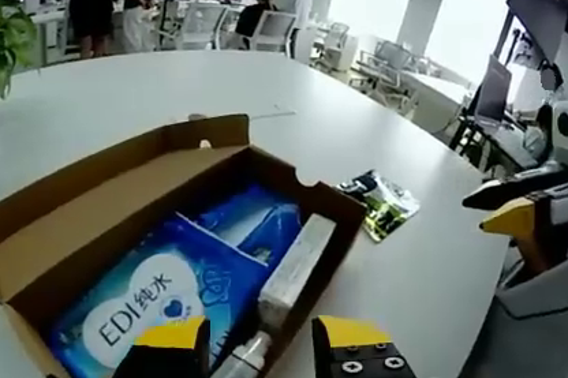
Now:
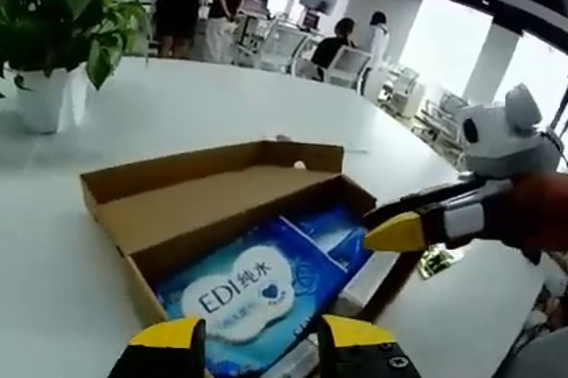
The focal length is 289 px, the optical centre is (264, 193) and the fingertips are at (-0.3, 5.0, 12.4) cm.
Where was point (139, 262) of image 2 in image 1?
[20, 307]
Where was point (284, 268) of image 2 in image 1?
[188, 276]
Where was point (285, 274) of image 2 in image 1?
[189, 284]
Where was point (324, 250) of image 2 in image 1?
[233, 244]
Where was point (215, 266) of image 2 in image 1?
[109, 290]
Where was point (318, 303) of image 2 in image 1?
[235, 312]
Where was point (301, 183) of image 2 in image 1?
[198, 167]
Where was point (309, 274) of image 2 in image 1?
[219, 279]
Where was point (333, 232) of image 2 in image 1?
[246, 218]
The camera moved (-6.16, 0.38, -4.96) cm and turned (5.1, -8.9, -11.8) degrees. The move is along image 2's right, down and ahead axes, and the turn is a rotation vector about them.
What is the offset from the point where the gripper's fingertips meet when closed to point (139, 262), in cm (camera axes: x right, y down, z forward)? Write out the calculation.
Same point in image 1: (20, 307)
Lens distortion: too large to triangulate
Depth by eye ~ 20.3 cm
Right of the camera ~ -9.5 cm
Down from the camera ~ 5.3 cm
Offset = (right, down, depth) - fingertips = (-9.5, 5.3, 20.3) - (-0.3, 5.0, 12.4) = (-9.2, 0.3, 7.9) cm
Between the fingers? no
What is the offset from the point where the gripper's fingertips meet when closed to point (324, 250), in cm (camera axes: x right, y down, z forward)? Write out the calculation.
Same point in image 1: (233, 244)
Lens distortion: small
With the camera's turn undone = (233, 244) rotated by (-5.1, 8.9, 11.8) degrees = (265, 267)
Parallax in x = 265 - 324 = -59 px
Pixels from centre = 265 - 264 = 1 px
Depth = (focal length * move right - pixels from centre * move ahead) / parallax = (289 * (-6.16) - 1 * (-4.96)) / (-59) = (-1780.24 - (-4.96)) / (-59) = -1775.28 / (-59) = 30.1 cm
Right of the camera ~ 6.4 cm
Down from the camera ~ 6.2 cm
Offset = (right, down, depth) - fingertips = (6.4, 6.2, 30.1) - (-0.3, 5.0, 12.4) = (6.7, 1.2, 17.7) cm
Between the fingers? no
